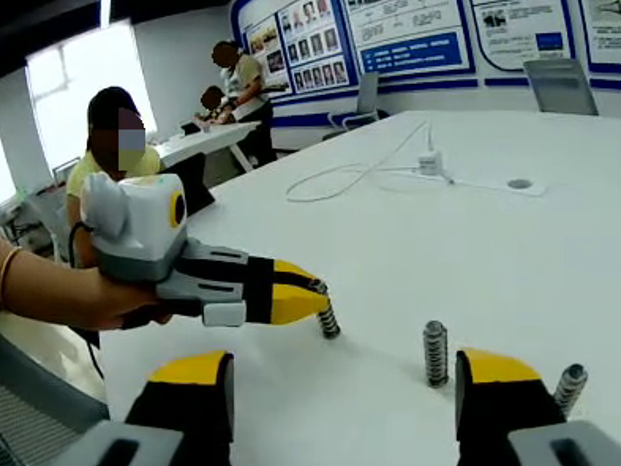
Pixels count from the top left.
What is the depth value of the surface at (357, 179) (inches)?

It's roughly 25.0 inches from the lens.

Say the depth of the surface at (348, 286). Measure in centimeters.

34.8 centimeters.

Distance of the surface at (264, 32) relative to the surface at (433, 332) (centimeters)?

My estimate is 443.4 centimeters.

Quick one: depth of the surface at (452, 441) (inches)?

Roughly 6.5 inches from the viewpoint.

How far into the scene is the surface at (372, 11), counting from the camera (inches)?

91.7 inches from the camera.

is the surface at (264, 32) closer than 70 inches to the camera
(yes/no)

No.

